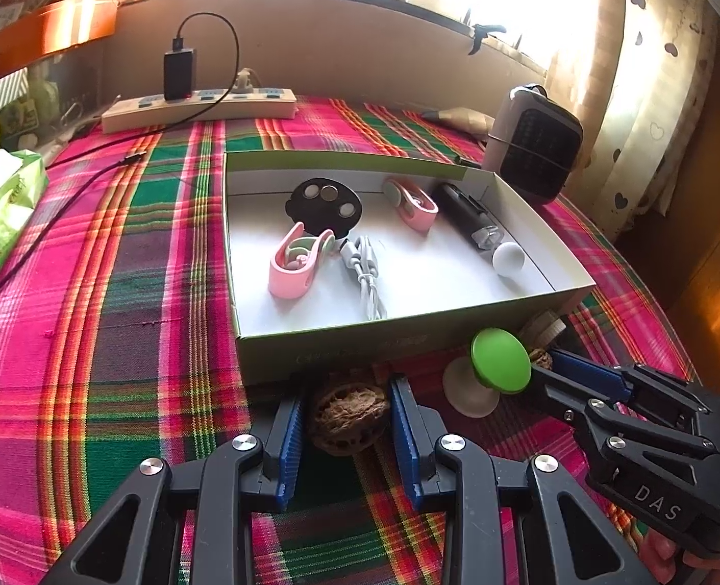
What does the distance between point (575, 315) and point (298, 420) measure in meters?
0.234

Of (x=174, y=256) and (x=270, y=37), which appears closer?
(x=174, y=256)

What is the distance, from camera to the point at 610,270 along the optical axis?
30.6 centimetres

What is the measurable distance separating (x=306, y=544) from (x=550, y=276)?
0.250 m

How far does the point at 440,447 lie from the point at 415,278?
0.125 m

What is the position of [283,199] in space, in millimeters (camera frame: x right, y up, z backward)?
(-53, 66, -211)

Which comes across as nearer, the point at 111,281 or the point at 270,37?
the point at 111,281

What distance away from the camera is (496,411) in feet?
0.463

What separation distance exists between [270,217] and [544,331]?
0.181 metres

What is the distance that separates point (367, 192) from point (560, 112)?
0.256 m

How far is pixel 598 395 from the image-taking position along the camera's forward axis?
0.102 meters

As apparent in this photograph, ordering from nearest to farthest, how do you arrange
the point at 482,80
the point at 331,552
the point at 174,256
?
the point at 331,552, the point at 174,256, the point at 482,80

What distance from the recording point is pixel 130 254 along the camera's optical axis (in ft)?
0.492

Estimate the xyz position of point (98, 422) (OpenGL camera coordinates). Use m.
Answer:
(-0.108, -0.053, -0.088)

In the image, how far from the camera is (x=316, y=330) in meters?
0.103

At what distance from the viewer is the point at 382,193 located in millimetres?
247

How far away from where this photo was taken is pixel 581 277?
0.199 metres

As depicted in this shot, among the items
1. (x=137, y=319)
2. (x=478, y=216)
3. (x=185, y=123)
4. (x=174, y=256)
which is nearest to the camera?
(x=137, y=319)

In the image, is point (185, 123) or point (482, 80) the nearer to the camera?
point (185, 123)

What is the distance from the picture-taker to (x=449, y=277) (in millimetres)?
199

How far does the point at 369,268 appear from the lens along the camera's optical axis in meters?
0.166

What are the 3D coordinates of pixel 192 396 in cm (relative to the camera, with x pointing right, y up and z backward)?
(-6.8, -4.3, -11.1)

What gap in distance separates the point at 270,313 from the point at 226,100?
0.308m
